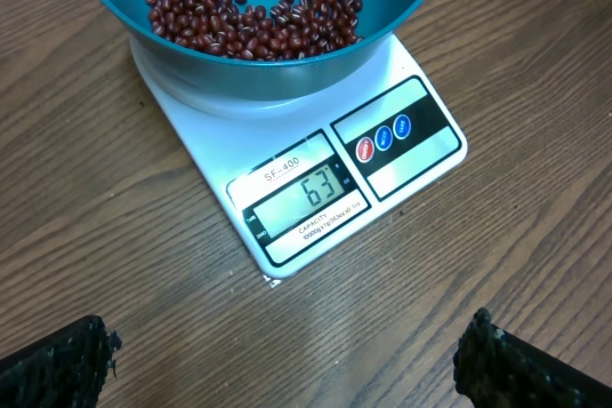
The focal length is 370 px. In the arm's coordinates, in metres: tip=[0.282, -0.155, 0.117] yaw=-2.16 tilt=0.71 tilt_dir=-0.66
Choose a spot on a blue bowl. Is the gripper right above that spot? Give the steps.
Blue bowl: at (256, 80)
Spot straight below the gripper: (277, 318)
Error right in the image ~ -0.012 m
Error up in the image ~ 0.099 m
Image right, in the arm's axes = (cos(yaw), sin(yaw)) = (cos(-2.16), sin(-2.16)) = (-0.556, -0.831)
Image up, in the arm's axes = (-sin(yaw), cos(yaw)) = (0.831, -0.556)
Move = error right * image right + error up * image up = -0.012 * (-0.556, -0.831) + 0.099 * (0.831, -0.556) = (0.089, -0.045) m
Target = tip + move = (0.282, -0.155) + (0.089, -0.045) = (0.371, -0.200) m
Distance to move = sqrt(0.089**2 + (-0.045)**2) = 0.100 m
Lined up (within 0.02 m)? 0.100 >= 0.02, so no
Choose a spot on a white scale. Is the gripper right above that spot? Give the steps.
White scale: at (311, 160)
Spot straight below the gripper: (277, 318)
Error right in the image ~ 0.018 m
Error up in the image ~ 0.090 m
Image right, in the arm's axes = (cos(yaw), sin(yaw)) = (cos(-2.16), sin(-2.16)) = (-0.556, -0.831)
Image up, in the arm's axes = (-sin(yaw), cos(yaw)) = (0.831, -0.556)
Move = error right * image right + error up * image up = 0.018 * (-0.556, -0.831) + 0.090 * (0.831, -0.556) = (0.065, -0.065) m
Target = tip + move = (0.282, -0.155) + (0.065, -0.065) = (0.347, -0.220) m
Distance to move = sqrt(0.065**2 + (-0.065)**2) = 0.092 m
Lined up (within 0.02 m)? 0.092 >= 0.02, so no
